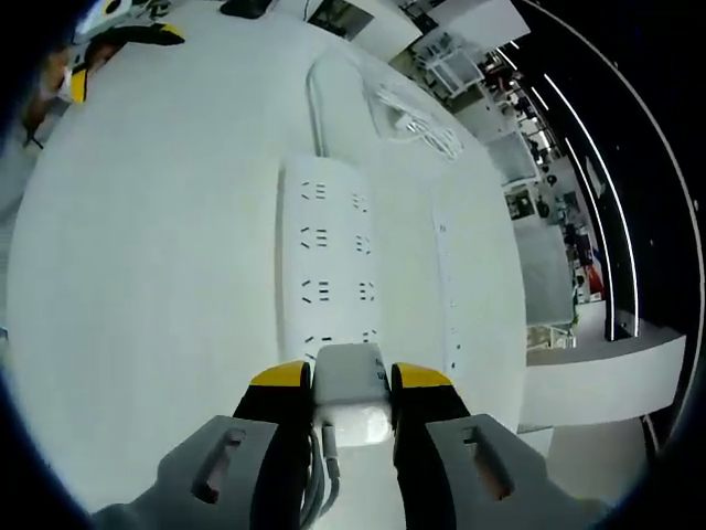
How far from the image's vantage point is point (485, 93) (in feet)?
6.84

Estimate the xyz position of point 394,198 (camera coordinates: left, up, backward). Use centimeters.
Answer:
(-5.8, 9.0, -31.1)

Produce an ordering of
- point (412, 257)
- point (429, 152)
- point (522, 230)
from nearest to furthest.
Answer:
point (412, 257) < point (429, 152) < point (522, 230)

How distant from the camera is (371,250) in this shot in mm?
231

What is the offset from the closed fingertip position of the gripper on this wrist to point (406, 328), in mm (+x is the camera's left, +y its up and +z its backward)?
(-56, -26, -150)

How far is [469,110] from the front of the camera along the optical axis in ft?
6.73

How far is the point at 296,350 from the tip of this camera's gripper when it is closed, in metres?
0.07

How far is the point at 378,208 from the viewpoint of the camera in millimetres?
288

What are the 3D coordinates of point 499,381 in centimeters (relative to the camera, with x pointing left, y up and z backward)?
(-38.1, -30.8, -45.8)

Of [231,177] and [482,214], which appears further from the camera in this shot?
[482,214]

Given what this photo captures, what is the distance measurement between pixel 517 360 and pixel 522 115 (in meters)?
4.31

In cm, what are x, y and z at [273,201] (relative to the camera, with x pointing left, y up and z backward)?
(7.5, 5.8, -20.6)

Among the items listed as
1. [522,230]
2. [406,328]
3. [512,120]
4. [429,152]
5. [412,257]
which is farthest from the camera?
[512,120]

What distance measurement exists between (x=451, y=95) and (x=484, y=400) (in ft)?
9.57

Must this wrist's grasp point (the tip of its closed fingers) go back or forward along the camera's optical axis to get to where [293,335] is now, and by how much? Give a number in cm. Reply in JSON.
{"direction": "forward", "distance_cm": 4.8}

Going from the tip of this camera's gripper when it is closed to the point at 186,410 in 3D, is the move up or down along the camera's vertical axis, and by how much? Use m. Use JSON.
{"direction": "down", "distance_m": 0.062}

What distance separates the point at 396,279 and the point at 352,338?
0.11 m

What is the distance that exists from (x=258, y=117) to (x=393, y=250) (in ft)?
0.75

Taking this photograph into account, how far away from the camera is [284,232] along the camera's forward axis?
199 mm

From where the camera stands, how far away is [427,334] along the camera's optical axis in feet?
0.99

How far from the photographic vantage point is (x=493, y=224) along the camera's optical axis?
581 millimetres

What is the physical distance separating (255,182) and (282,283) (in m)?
0.10

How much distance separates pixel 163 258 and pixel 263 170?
4.93 inches

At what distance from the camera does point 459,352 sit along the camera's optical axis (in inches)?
13.61

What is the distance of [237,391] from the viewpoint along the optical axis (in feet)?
0.50

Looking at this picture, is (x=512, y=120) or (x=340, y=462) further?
(x=512, y=120)

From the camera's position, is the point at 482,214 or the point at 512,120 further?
the point at 512,120
